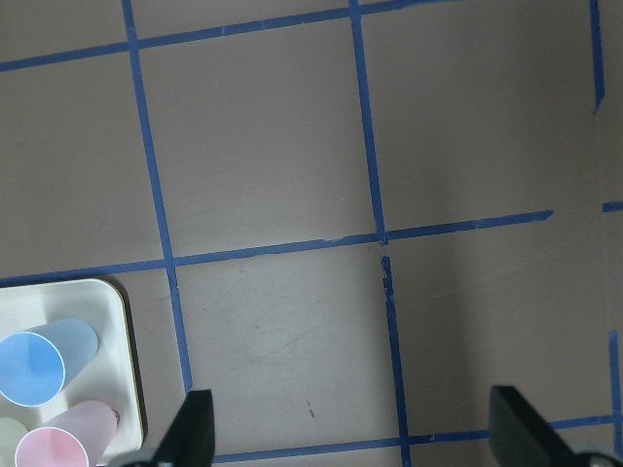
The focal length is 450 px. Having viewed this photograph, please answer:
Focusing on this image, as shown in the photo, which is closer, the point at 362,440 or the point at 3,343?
the point at 3,343

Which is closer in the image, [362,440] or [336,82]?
[336,82]

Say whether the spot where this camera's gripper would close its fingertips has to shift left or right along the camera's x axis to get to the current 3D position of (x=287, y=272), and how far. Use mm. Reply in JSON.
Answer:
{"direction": "left", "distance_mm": 42}

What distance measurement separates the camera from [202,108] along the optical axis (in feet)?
1.603

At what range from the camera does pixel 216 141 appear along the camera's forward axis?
0.492 meters

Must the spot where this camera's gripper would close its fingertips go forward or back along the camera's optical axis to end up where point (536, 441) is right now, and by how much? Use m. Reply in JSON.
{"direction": "back", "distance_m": 0.046}

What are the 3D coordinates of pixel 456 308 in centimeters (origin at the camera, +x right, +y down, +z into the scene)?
(15.8, 8.2, 50.2)

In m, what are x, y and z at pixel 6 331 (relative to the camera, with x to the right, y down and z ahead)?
(-0.355, 0.111, 0.518)

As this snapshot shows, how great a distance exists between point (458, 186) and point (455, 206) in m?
0.022

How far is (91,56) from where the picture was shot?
0.487 metres

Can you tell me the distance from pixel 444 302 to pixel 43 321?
1.495ft

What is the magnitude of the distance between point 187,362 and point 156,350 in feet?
0.125

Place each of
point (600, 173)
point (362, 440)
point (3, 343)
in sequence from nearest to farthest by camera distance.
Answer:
point (3, 343), point (600, 173), point (362, 440)

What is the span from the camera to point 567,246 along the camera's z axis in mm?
491

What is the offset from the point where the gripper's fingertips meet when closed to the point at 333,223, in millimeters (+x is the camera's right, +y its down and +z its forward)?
(9, -71, 337)

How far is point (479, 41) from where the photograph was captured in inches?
18.55

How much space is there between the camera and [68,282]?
50.4cm

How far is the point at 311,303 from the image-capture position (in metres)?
0.507

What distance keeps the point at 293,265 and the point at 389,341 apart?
0.138m

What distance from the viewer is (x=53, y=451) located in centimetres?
48.1

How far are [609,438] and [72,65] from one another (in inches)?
28.75

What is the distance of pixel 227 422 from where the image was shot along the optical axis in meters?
0.526

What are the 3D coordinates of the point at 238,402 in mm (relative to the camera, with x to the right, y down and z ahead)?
(-88, 194, 523)

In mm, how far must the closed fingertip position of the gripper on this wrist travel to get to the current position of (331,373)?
369

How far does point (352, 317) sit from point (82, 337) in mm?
295

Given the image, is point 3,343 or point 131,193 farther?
point 131,193

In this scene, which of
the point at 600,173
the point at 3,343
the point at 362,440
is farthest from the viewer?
the point at 362,440
